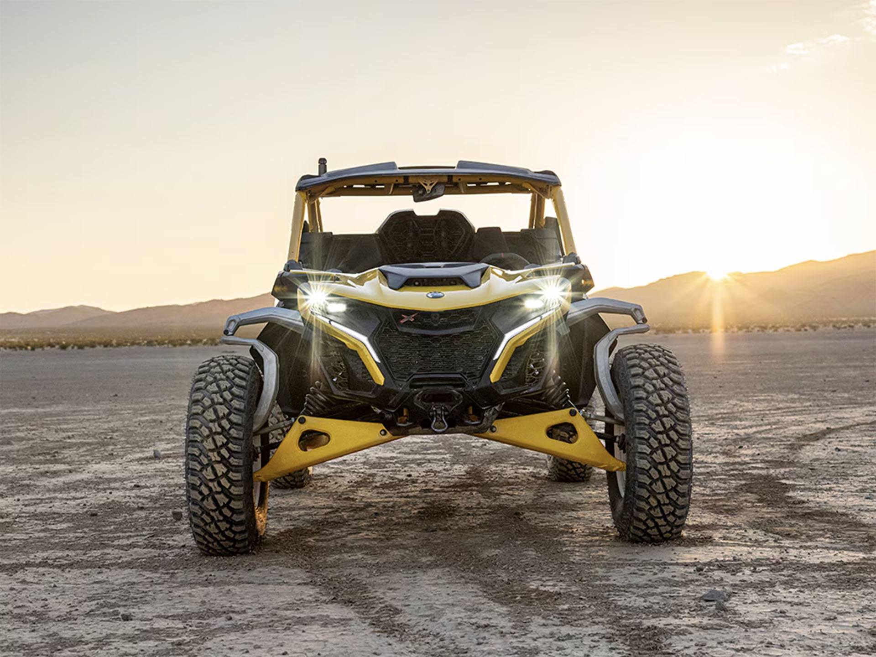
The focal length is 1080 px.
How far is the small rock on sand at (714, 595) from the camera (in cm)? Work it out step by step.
Edges: (701, 596), (728, 596)
True span ≈ 14.6 cm
Span in the image = 728 - 701 = 27 px
Depth = focal length × true span / span in the image = 1080 × 14.6 / 27 = 584.0 cm
